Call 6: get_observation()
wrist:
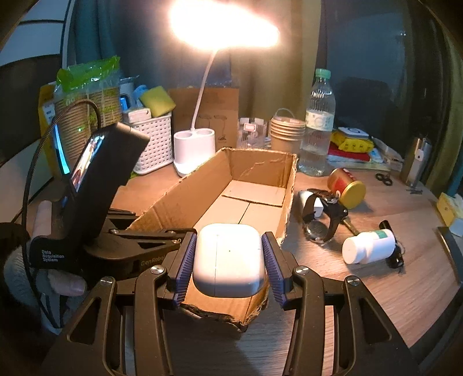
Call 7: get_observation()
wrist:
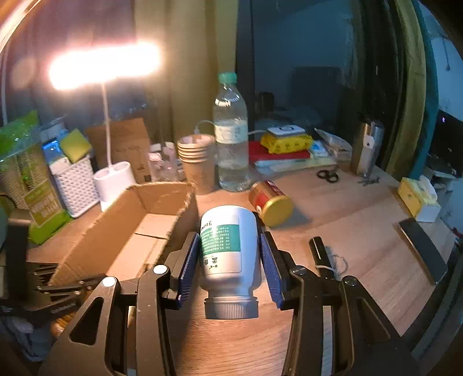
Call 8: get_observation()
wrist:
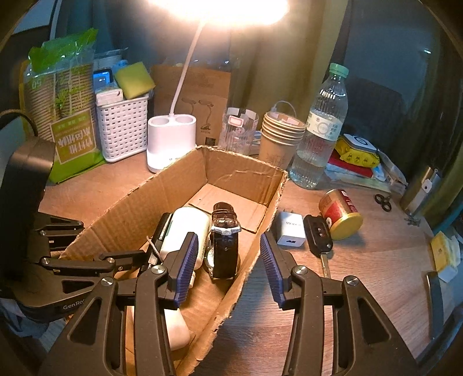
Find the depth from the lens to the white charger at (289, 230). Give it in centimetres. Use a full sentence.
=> In camera coordinates, the white charger at (289, 230) has a depth of 21.1 cm.
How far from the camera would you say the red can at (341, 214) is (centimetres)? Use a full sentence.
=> Seen from the camera, the red can at (341, 214) lies at a depth of 20.7 cm.
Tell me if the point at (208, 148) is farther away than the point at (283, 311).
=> yes
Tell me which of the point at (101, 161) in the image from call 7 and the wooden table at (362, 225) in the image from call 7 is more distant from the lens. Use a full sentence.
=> Of the point at (101, 161) in the image from call 7 and the wooden table at (362, 225) in the image from call 7, the one farther from the camera is the point at (101, 161) in the image from call 7.
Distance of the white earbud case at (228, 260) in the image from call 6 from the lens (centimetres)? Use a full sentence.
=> The camera sees the white earbud case at (228, 260) in the image from call 6 at a depth of 9.5 cm.
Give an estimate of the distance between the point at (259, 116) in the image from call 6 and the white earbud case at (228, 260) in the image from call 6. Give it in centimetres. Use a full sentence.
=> Measured point to point, the point at (259, 116) in the image from call 6 and the white earbud case at (228, 260) in the image from call 6 are 47.2 cm apart.
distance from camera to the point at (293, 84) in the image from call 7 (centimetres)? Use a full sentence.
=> In camera coordinates, the point at (293, 84) in the image from call 7 has a depth of 55.8 cm.
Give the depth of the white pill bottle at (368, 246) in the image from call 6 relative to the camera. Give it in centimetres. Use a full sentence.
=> Relative to the camera, the white pill bottle at (368, 246) in the image from call 6 sits at a depth of 15.7 cm.
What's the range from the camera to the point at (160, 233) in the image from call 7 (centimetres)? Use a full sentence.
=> Judging by eye, the point at (160, 233) in the image from call 7 is 26.8 cm from the camera.
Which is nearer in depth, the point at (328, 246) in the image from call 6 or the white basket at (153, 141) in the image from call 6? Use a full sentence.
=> For the point at (328, 246) in the image from call 6 versus the white basket at (153, 141) in the image from call 6, closer to the camera is the point at (328, 246) in the image from call 6.
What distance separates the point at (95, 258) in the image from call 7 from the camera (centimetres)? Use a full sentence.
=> The point at (95, 258) in the image from call 7 sits 18.6 cm from the camera.
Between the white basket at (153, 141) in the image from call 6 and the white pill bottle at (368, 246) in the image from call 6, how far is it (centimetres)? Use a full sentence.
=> A string stretched from the white pill bottle at (368, 246) in the image from call 6 to the white basket at (153, 141) in the image from call 6 would measure 40.5 cm.
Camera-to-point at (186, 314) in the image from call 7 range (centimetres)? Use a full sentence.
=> The point at (186, 314) in the image from call 7 lies at roughly 16.4 cm from the camera.
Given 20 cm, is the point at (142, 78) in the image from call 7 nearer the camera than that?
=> no
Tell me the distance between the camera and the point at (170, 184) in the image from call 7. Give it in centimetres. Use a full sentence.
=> The depth of the point at (170, 184) in the image from call 7 is 27.3 cm.
